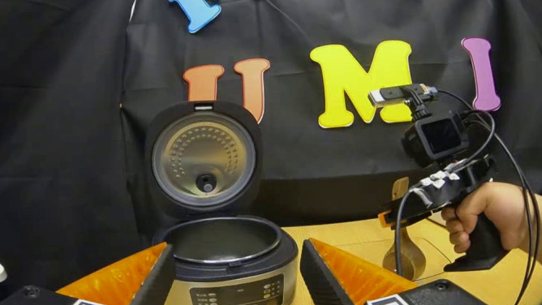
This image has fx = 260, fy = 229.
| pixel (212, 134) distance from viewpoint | 44.6 centimetres. |
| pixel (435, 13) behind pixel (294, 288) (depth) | 28.5 centimetres. |
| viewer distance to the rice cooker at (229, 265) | 28.2 centimetres. |
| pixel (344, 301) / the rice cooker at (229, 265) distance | 23.2 centimetres. |
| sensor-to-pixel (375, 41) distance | 68.0 centimetres. |
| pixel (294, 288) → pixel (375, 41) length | 75.7 centimetres. |
